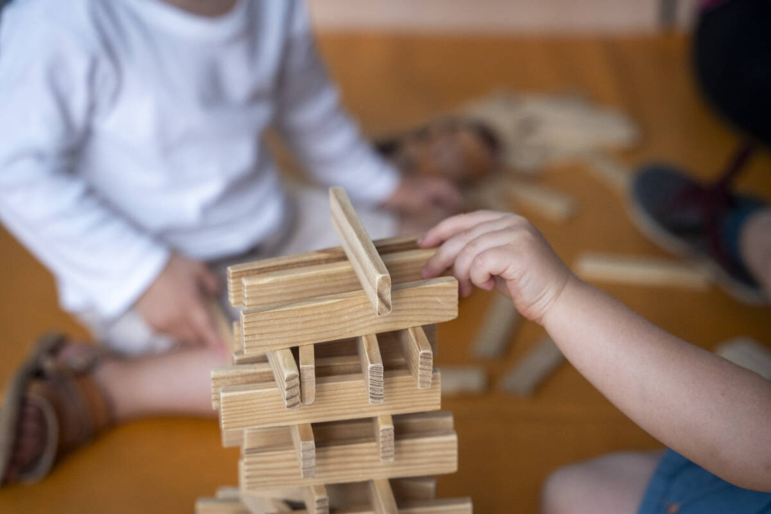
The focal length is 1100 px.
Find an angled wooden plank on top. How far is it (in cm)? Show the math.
Position in the image: (347, 315)
Endpoints: (242, 333), (456, 297)
Apparent span = sqrt((456 - 242)^2 + (333 - 297)^2) = 217 px
Actual span ≈ 10.7 cm
Depth = focal length * actual span / apparent span = 1100 * 10.7 / 217 = 54.2 cm
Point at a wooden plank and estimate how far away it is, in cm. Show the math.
Position in the image: (326, 401)
Endpoints: (220, 410), (440, 390)
Apparent span = sqrt((440 - 220)^2 + (410 - 390)^2) = 221 px
Actual span ≈ 11.3 cm
Depth = focal length * actual span / apparent span = 1100 * 11.3 / 221 = 56.2 cm
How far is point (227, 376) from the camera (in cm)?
57.0
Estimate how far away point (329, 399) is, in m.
0.559
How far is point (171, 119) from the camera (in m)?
0.818
